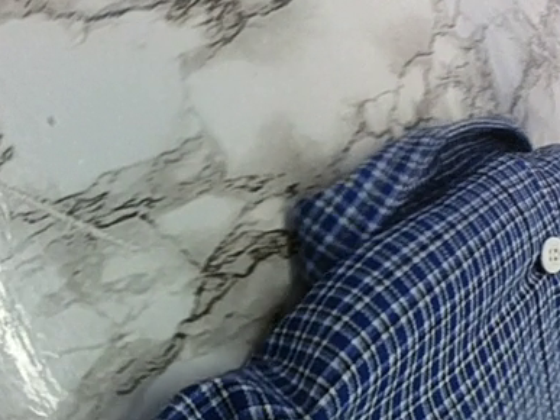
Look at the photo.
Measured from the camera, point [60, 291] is 0.09 meters away.
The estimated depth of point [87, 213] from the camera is 0.10 meters.
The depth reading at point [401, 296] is 0.12 meters.
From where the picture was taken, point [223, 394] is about 0.10 meters away.
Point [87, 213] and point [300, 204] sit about 0.06 meters from each other.
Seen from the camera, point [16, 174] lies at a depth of 0.09 meters.
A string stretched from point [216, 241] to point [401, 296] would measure 0.05 meters.
